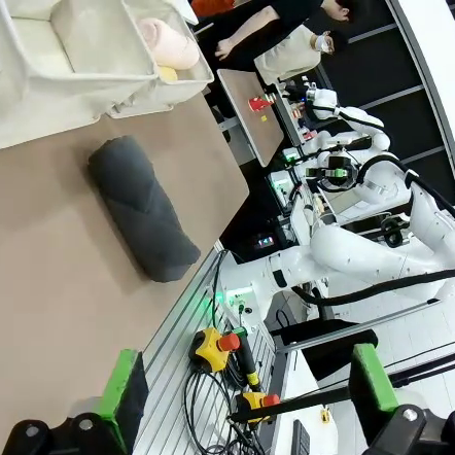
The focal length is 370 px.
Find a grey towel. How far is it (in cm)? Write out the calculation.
Location: (143, 206)
Opposite edges: (104, 143), (180, 278)
Size in pixels = sqrt((180 - 104)**2 + (278 - 143)**2) = 155 px
Physical size ~ 21.1 cm
Depth = focal length * physical size / size in pixels = 370 * 21.1 / 155 = 50.4 cm
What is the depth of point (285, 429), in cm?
102.1
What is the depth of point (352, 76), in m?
3.58
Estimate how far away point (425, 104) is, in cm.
347.9
